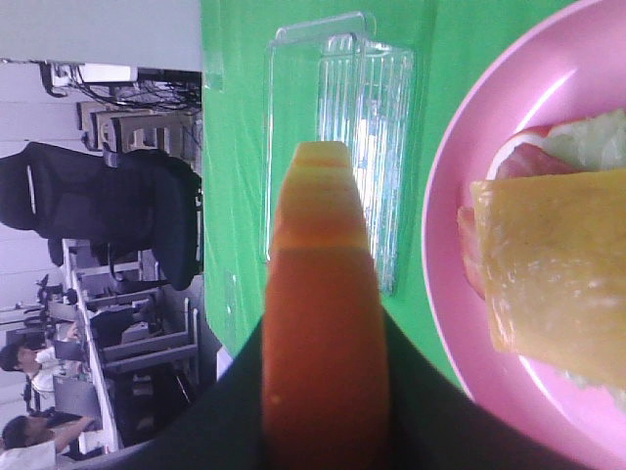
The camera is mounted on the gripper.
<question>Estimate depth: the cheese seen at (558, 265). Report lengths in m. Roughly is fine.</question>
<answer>The depth is 0.20m.</answer>
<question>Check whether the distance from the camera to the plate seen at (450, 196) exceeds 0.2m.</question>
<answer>yep</answer>
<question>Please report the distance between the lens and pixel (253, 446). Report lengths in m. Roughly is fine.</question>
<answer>Somewhere near 0.07m.</answer>
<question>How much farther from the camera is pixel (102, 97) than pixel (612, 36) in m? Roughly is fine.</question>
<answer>That's about 2.25m.</answer>
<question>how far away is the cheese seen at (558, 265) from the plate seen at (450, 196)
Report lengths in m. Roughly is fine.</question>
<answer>Just about 0.08m.</answer>
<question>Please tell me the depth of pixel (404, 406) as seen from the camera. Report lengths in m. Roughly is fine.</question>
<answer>0.08m, roughly.</answer>
